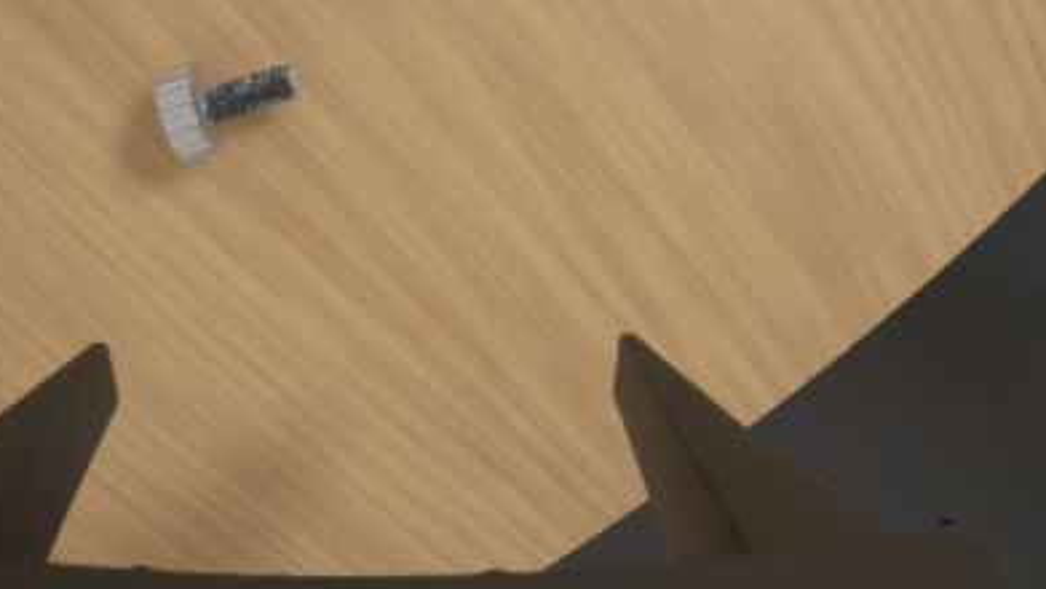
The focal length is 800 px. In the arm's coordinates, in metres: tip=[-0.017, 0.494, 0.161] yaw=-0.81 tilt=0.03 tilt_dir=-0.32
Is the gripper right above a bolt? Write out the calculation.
Bolt: at (207, 108)
Spot straight below the gripper: (368, 216)
Gap right in the picture: about -0.038 m
Gap up in the picture: about 0.035 m
Picture right, in the arm's axes = (cos(yaw), sin(yaw)) = (cos(-0.81), sin(-0.81)) = (0.689, -0.724)
Picture up, in the arm's axes = (-sin(yaw), cos(yaw)) = (0.724, 0.689)
Move = gap right * picture right + gap up * picture up = -0.038 * (0.689, -0.724) + 0.035 * (0.724, 0.689) = (-0.001, 0.052) m
Goal = tip + move = (-0.017, 0.494) + (-0.001, 0.052) = (-0.018, 0.546) m
Distance to move = sqrt((-0.001)^2 + 0.052^2) = 0.052 m
Lined up (within 0.02 m)? 0.052 >= 0.02, so no
